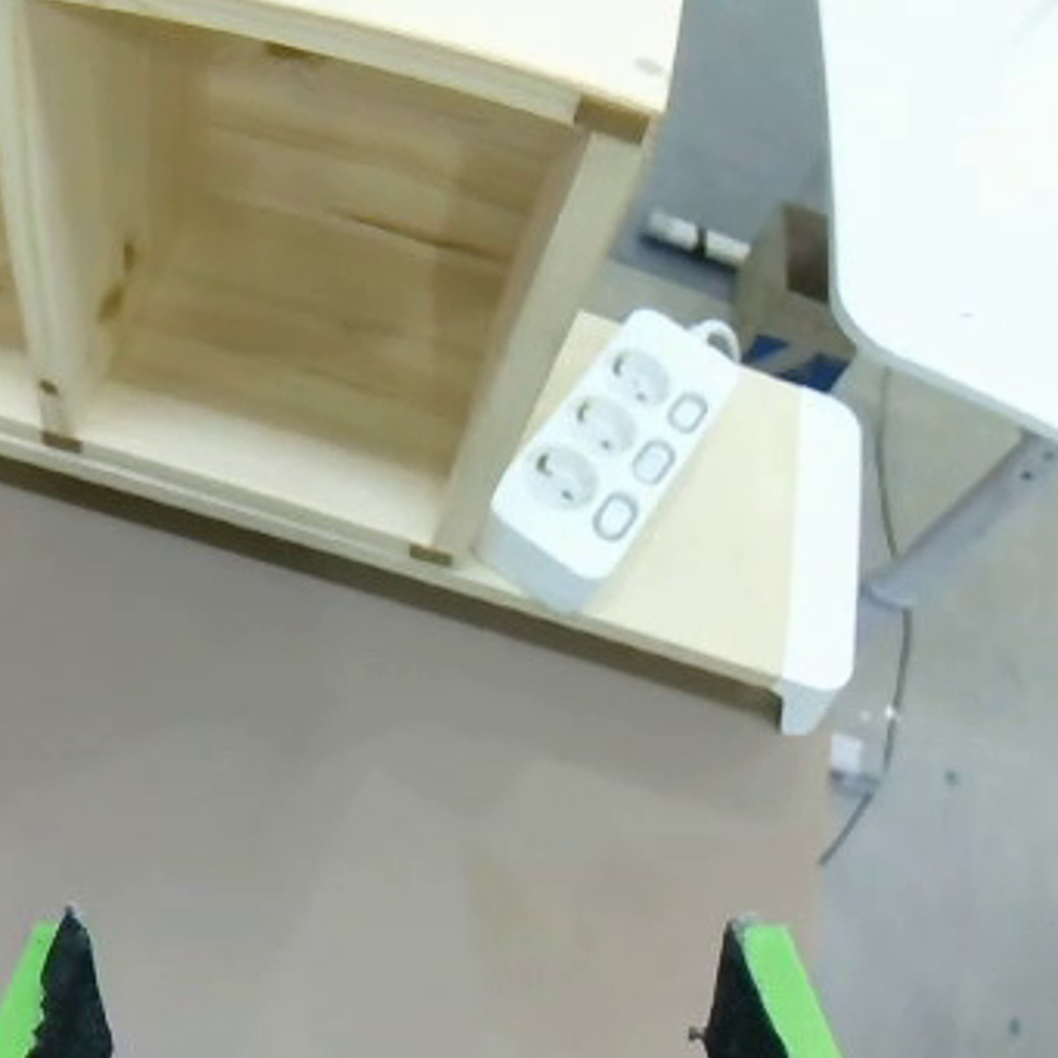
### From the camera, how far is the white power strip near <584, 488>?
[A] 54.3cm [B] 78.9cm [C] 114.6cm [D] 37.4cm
[A] 54.3cm

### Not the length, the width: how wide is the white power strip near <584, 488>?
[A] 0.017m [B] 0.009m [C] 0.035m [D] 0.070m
[D] 0.070m

